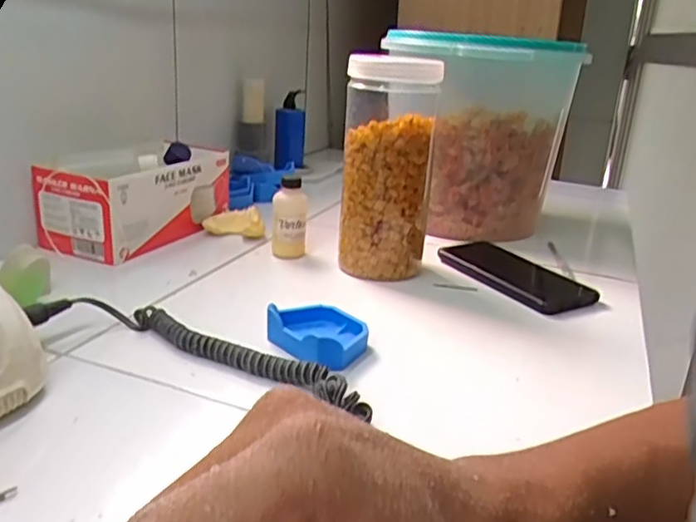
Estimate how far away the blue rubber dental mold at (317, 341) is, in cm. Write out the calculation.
Opposite edges: (267, 316), (367, 348)
Physical size ≈ 8.2 cm
Apparent size = √((367 − 267)² + (348 − 316)²) = 105 px
Focal length ≈ 620 px
Distance from the camera = focal length × physical size ÷ apparent size = 620 × 8.2 ÷ 105 = 48.4 cm
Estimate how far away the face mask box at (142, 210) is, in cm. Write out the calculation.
Opposite edges: (35, 218), (228, 189)
Physical size ≈ 21.9 cm
Apparent size = √((228 − 35)² + (218 − 189)²) = 195 px
Distance from the camera = focal length × physical size ÷ apparent size = 620 × 21.9 ÷ 195 = 69.6 cm
